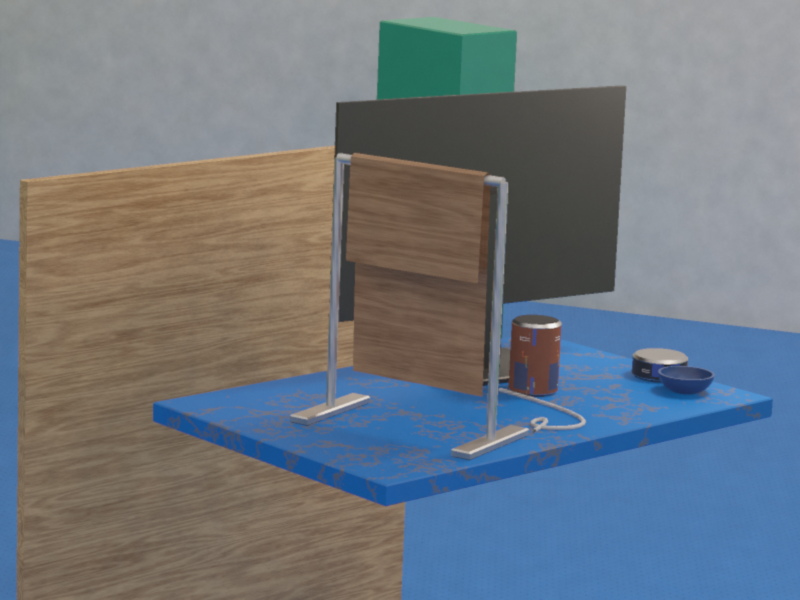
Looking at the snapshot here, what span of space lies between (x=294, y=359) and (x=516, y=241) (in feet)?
1.725

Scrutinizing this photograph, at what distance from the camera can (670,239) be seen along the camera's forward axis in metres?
7.538

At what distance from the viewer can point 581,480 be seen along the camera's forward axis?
19.553ft

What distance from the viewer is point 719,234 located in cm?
748.6

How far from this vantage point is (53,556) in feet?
13.609

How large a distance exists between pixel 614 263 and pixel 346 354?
1.787 feet

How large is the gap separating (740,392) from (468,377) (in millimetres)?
534

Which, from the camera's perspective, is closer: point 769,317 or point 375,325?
point 375,325

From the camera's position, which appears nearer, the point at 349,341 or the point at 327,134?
the point at 349,341

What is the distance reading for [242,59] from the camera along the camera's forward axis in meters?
7.883

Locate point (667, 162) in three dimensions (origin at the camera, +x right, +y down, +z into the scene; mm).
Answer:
(754, -387, 7497)

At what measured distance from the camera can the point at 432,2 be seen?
764.4cm

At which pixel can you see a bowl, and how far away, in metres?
(686,379), 3.965 metres

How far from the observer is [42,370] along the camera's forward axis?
406.5 cm

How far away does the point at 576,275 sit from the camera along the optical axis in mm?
4152

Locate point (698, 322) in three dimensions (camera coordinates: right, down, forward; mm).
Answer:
(846, 64, 7541)

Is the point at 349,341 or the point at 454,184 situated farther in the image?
the point at 349,341

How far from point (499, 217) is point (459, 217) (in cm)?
6.1
